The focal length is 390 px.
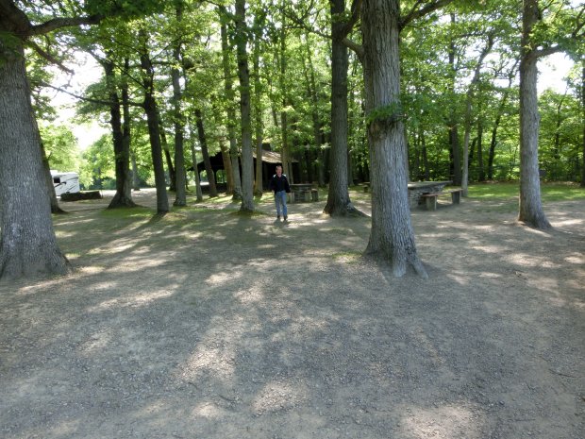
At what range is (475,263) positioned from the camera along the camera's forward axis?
6.60 m

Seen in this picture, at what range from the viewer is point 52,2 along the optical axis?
6.79m

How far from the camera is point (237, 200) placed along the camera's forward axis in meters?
20.5

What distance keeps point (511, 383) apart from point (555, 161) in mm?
27275

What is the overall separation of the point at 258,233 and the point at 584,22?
8.38 meters

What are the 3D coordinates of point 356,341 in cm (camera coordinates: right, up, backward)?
(65, -124, -396)

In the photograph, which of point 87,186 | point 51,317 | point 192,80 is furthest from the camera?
point 87,186

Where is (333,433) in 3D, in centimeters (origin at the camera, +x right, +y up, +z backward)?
(28, -147, -267)

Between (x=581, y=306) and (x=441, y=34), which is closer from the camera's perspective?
(x=581, y=306)

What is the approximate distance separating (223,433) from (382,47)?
532 centimetres

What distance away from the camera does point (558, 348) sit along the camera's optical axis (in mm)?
3809

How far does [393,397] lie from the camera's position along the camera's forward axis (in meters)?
3.07

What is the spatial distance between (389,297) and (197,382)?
9.10 ft

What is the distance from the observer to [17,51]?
557cm

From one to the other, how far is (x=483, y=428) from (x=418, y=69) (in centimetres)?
1745

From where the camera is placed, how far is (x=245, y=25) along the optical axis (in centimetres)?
646

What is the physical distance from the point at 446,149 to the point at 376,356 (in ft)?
111

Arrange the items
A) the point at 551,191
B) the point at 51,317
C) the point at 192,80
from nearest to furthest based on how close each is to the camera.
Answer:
the point at 51,317 < the point at 192,80 < the point at 551,191

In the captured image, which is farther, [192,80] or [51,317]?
[192,80]

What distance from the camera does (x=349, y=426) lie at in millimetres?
2744

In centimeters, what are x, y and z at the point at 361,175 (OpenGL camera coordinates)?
(625, 400, -3497)

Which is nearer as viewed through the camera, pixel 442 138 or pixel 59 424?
pixel 59 424

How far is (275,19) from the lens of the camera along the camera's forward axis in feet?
27.7
